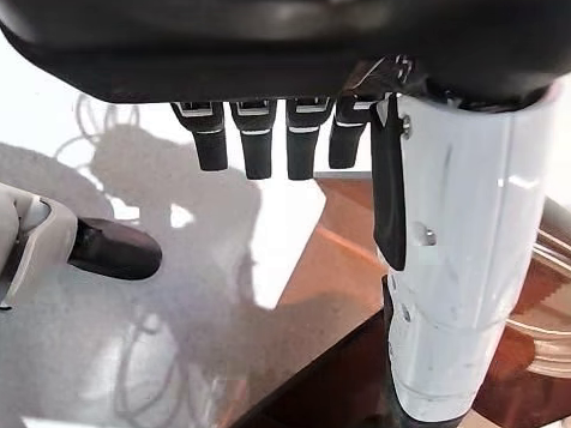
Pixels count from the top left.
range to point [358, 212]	0.512 metres.
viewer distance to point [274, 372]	0.474 metres.
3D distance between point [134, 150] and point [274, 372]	0.308 metres.
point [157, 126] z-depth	0.434 metres.
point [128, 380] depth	0.424 metres.
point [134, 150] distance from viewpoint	0.426 metres.
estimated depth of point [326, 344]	0.494 metres.
